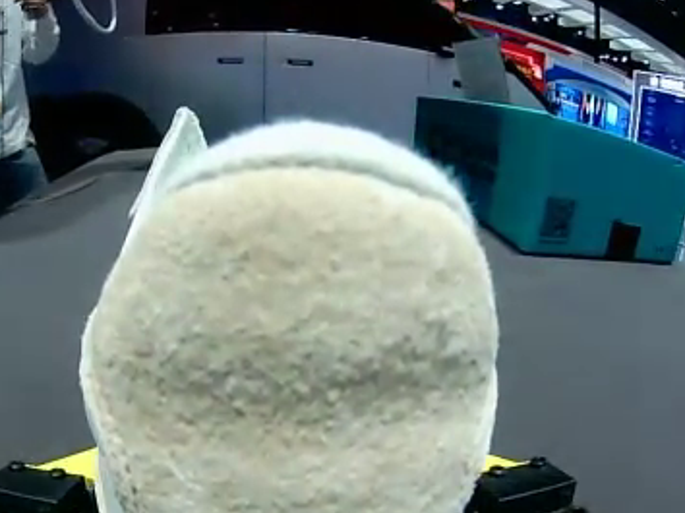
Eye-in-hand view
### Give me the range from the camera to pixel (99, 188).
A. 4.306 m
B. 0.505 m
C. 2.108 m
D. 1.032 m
B.

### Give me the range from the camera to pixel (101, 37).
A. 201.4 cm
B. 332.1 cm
A.

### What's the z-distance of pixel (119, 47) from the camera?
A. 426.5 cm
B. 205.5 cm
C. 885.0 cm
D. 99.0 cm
B.

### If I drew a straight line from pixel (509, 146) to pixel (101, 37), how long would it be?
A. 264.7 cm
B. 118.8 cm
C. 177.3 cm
A.

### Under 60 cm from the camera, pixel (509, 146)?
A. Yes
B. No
A.

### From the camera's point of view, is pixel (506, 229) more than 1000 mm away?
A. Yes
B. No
B.

